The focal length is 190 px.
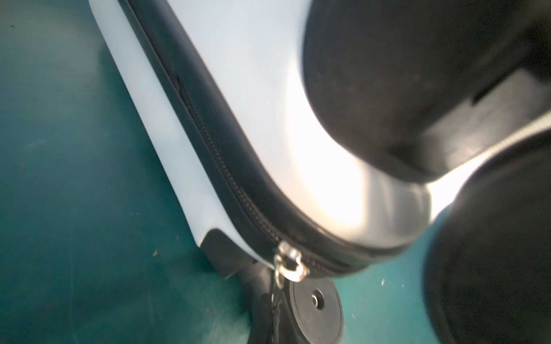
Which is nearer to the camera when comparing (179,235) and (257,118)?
(257,118)

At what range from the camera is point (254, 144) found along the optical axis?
0.065 metres

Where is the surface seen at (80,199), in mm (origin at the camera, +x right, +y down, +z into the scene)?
(-130, 11, 130)

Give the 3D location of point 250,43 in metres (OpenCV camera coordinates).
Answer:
(-0.007, -0.040, 0.059)

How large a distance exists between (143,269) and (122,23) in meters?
0.146

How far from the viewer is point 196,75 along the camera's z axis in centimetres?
7.4

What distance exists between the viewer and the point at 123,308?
0.378ft

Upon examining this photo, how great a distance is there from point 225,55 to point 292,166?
0.140 ft

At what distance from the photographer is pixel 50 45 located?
0.174 m

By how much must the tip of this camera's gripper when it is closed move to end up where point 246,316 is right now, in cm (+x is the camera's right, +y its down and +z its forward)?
(-1.9, 4.5, 5.3)

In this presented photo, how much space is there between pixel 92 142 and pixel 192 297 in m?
0.137

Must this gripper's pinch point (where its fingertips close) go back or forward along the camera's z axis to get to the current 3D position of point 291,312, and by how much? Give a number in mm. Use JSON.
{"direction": "forward", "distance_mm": 43}

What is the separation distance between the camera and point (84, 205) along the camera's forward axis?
5.11 inches

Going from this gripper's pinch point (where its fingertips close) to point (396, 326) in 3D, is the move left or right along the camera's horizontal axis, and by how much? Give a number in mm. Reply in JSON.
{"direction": "right", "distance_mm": 143}

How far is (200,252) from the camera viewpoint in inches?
6.00

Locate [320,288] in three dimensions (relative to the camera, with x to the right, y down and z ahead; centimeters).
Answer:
(3.8, 7.9, 15.4)

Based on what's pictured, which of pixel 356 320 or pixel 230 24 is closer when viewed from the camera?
pixel 230 24

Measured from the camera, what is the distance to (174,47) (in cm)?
8.0

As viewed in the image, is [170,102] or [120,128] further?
[120,128]

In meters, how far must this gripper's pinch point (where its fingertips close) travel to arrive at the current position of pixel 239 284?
0.071

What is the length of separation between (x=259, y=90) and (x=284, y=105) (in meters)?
0.010

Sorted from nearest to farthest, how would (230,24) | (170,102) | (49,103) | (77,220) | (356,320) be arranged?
1. (230,24)
2. (170,102)
3. (77,220)
4. (49,103)
5. (356,320)

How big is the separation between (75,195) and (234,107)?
5.47 inches

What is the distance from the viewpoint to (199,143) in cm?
8.4

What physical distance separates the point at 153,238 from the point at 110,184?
0.166ft

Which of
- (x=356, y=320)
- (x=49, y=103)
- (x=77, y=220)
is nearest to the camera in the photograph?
(x=77, y=220)

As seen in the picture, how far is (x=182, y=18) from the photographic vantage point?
2.99 inches
